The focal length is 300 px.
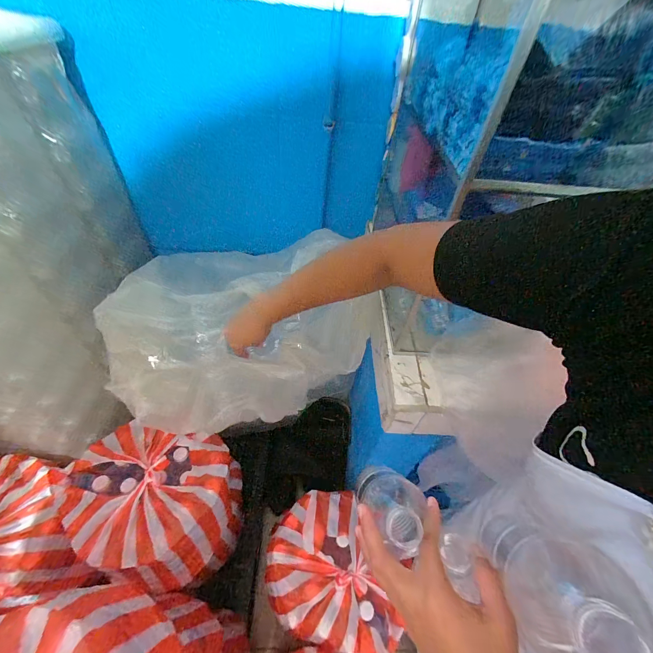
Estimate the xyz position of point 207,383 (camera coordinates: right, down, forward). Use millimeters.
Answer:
(-219, 105, 550)

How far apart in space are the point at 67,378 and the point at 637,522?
1.017 m

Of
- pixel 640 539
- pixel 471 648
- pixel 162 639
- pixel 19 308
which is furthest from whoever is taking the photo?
pixel 19 308

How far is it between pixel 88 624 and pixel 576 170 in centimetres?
80.4

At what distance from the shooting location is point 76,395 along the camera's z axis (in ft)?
2.523

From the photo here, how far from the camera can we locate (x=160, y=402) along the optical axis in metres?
0.527

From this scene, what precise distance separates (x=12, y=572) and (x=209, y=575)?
1.392 feet

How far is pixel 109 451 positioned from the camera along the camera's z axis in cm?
69.3

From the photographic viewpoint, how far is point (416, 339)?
56.6cm

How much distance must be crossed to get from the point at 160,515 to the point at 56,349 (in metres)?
0.459

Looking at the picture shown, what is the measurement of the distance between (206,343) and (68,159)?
1.637ft

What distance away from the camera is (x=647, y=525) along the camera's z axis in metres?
0.178

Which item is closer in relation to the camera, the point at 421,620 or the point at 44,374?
the point at 421,620

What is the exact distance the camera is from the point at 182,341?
0.510 metres

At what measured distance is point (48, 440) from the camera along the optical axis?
72.8 cm

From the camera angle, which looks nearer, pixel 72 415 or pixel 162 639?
pixel 162 639

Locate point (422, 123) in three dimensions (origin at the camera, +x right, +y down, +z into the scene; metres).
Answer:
(0.184, -0.390, 0.573)

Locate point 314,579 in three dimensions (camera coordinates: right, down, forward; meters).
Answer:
(-0.028, 0.563, 0.662)

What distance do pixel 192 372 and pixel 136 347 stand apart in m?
0.102

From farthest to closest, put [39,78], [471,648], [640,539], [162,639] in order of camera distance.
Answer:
[39,78], [162,639], [471,648], [640,539]

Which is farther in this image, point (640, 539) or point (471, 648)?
point (471, 648)

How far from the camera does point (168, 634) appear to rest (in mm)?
501

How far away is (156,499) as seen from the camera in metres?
0.613
